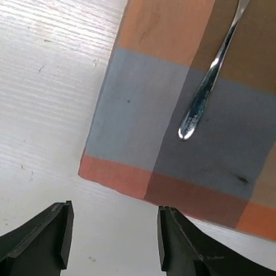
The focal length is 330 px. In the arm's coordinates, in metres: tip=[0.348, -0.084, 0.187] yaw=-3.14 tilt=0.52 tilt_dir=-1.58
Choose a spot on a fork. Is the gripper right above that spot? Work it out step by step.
Fork: pixel (212, 70)
Spot straight below the gripper: (119, 131)
Gap right in the image ≈ 0.083 m
Gap up in the image ≈ 0.055 m
Image right, in the arm's axes = (cos(yaw), sin(yaw)) = (cos(-3.14), sin(-3.14)) = (-1.000, -0.002)
Image up, in the arm's axes = (-sin(yaw), cos(yaw)) = (0.002, -1.000)
Move = gap right × image right + gap up × image up = 0.083 × (-1.000, -0.002) + 0.055 × (0.002, -1.000) = (-0.083, -0.055) m
Target = tip + move = (0.348, -0.084) + (-0.083, -0.055) = (0.265, -0.139) m
Distance to move = √((-0.083)² + (-0.055)²) = 0.100 m
Lined up (within 0.02 m)? 0.100 ≥ 0.02, so no
